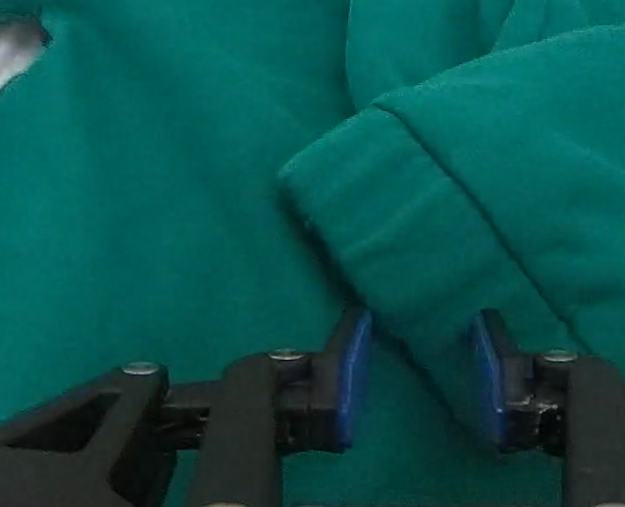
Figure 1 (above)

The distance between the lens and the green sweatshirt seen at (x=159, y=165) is 7.8 in.
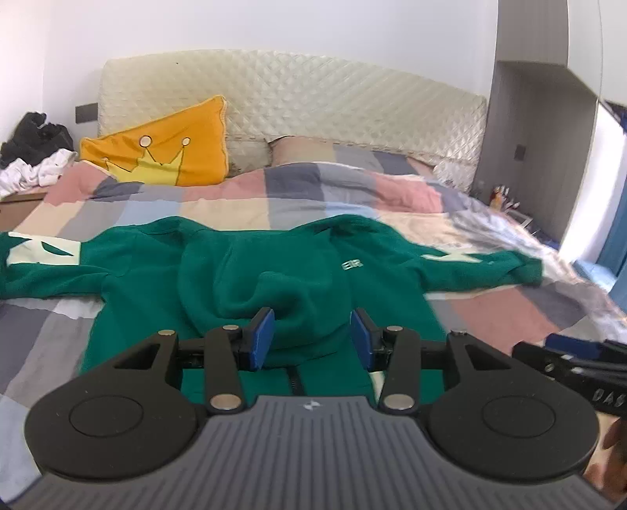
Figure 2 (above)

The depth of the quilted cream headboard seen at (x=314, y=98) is 42.7 in.
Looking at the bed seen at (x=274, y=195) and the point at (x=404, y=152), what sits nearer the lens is the bed seen at (x=274, y=195).
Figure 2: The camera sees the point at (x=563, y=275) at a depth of 25.7 in.
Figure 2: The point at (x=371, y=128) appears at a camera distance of 45.6 in.
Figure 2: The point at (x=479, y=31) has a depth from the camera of 41.4 in.
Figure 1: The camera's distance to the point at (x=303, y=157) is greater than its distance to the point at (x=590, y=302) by 1.1 in.
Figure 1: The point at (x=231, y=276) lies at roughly 7.2 in from the camera.
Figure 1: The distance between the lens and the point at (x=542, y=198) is 6.5 in.
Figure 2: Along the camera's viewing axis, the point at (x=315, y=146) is 42.2 in out.
